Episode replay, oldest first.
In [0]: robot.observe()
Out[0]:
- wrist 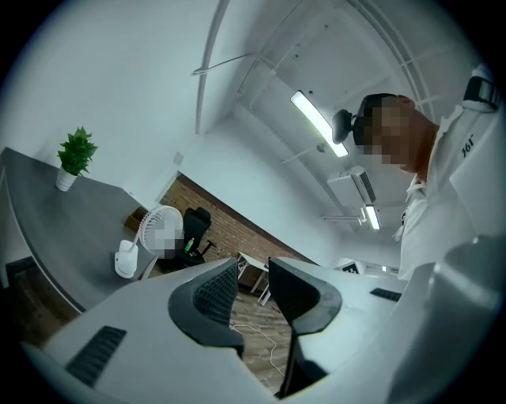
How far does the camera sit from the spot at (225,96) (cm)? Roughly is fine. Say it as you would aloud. One hundred fifty-seven centimetres.
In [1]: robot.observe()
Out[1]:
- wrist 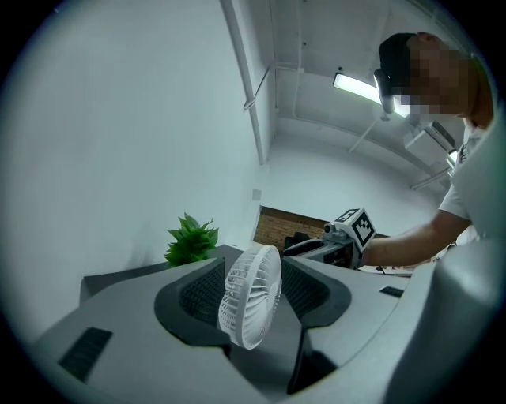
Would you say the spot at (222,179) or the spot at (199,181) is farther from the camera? The spot at (222,179).
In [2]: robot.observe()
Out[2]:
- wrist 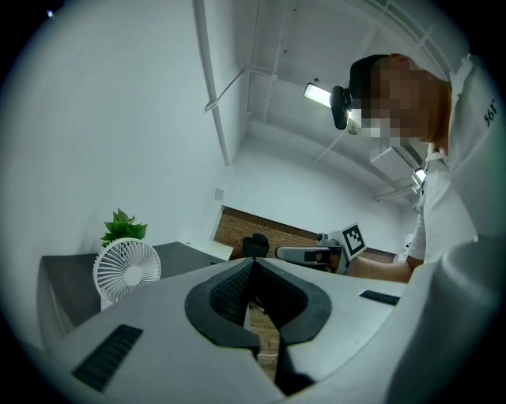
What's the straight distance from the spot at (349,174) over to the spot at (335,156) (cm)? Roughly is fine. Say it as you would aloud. Seventy-seven centimetres.
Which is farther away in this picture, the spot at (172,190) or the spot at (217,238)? The spot at (217,238).
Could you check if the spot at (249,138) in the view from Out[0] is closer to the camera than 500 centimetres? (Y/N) Y.
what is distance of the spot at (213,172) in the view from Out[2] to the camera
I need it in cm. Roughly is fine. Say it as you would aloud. One hundred seventy-two centimetres.
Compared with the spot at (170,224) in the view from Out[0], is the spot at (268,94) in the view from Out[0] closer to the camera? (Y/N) N.
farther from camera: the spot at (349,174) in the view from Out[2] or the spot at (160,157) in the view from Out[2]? The spot at (349,174) in the view from Out[2].
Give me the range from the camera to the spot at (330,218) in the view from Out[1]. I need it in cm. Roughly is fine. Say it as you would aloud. One hundred ninety-six centimetres.
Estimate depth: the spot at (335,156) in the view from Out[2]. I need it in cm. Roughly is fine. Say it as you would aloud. Two hundred twenty-seven centimetres.
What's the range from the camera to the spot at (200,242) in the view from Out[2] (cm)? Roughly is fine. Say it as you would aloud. One hundred fifty-five centimetres.
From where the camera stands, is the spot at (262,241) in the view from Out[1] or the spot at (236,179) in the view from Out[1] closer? The spot at (236,179) in the view from Out[1].
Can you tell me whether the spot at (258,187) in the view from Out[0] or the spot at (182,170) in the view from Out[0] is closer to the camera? The spot at (182,170) in the view from Out[0].
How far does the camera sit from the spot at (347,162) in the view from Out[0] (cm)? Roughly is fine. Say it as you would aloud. Two hundred centimetres.
